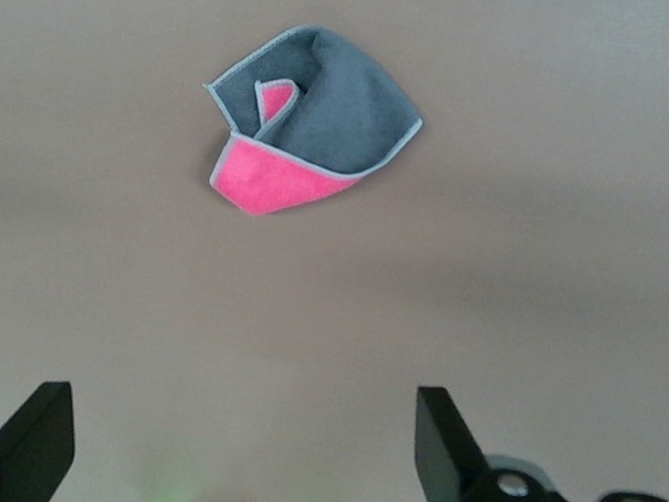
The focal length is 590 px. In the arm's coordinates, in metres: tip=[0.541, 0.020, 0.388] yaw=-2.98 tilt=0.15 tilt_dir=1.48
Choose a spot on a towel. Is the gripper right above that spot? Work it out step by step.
Towel: at (317, 115)
Spot straight below the gripper: (287, 144)
Offset right in the image ≈ 0.027 m
Offset up in the image ≈ 0.026 m
Image right, in the arm's axes = (cos(yaw), sin(yaw)) = (cos(-2.98), sin(-2.98)) = (-0.987, -0.161)
Image up, in the arm's axes = (-sin(yaw), cos(yaw)) = (0.161, -0.987)
Move = offset right × image right + offset up × image up = 0.027 × (-0.987, -0.161) + 0.026 × (0.161, -0.987) = (-0.022, -0.030) m
New position = tip + move = (0.541, 0.020) + (-0.022, -0.030) = (0.519, -0.010) m
Distance to move = √((-0.022)² + (-0.030)²) = 0.037 m
Lined up (within 0.02 m)? 0.037 ≥ 0.02, so no
